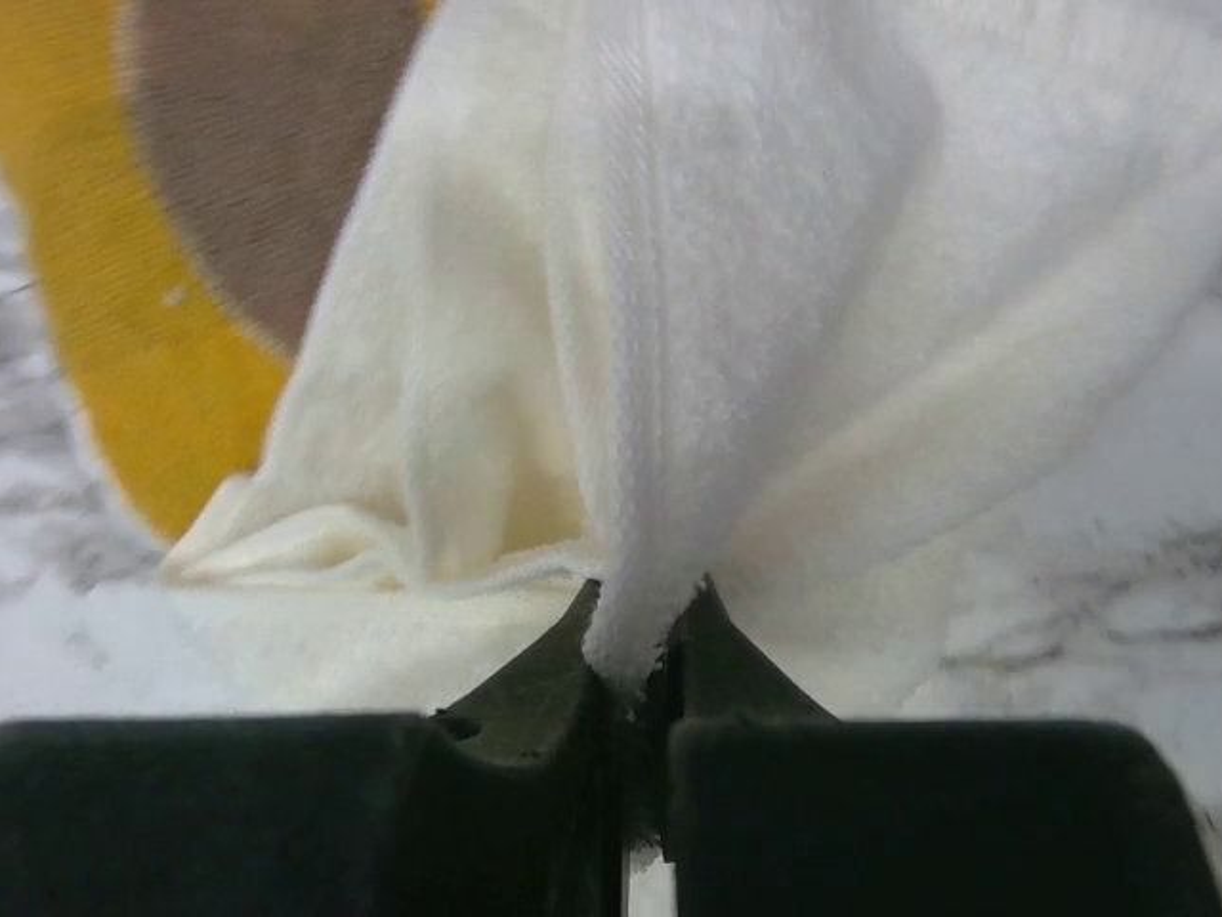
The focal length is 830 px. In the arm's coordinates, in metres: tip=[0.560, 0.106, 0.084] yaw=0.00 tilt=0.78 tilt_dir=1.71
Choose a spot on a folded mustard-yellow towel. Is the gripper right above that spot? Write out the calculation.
Folded mustard-yellow towel: at (105, 247)
Spot straight below the gripper: (693, 511)
Offset right in the picture ~ -0.116 m
Offset up in the picture ~ 0.060 m
Picture right, in the arm's axes = (cos(yaw), sin(yaw)) = (cos(0.00), sin(0.00)) = (1.000, 0.000)
Picture up, in the arm's axes = (-sin(yaw), cos(yaw)) = (0.000, 1.000)
Move = offset right * picture right + offset up * picture up = -0.116 * (1.000, 0.000) + 0.060 * (0.000, 1.000) = (-0.116, 0.060) m
Target = tip + move = (0.560, 0.106) + (-0.116, 0.060) = (0.444, 0.166) m
Length of the move = sqrt((-0.116)**2 + 0.060**2) = 0.131 m
Lined up (within 0.02 m)? 0.131 >= 0.02, so no
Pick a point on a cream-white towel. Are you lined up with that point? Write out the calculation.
Cream-white towel: at (774, 285)
Spot straight below the gripper: (693, 511)
Offset right in the picture ~ 0.021 m
Offset up in the picture ~ 0.048 m
Picture right, in the arm's axes = (cos(yaw), sin(yaw)) = (cos(0.00), sin(0.00)) = (1.000, 0.000)
Picture up, in the arm's axes = (-sin(yaw), cos(yaw)) = (0.000, 1.000)
Move = offset right * picture right + offset up * picture up = 0.021 * (1.000, 0.000) + 0.048 * (0.000, 1.000) = (0.021, 0.048) m
Target = tip + move = (0.560, 0.106) + (0.021, 0.048) = (0.581, 0.154) m
Length of the move = sqrt(0.021**2 + 0.048**2) = 0.052 m
Lined up (within 0.02 m)? 0.052 >= 0.02, so no
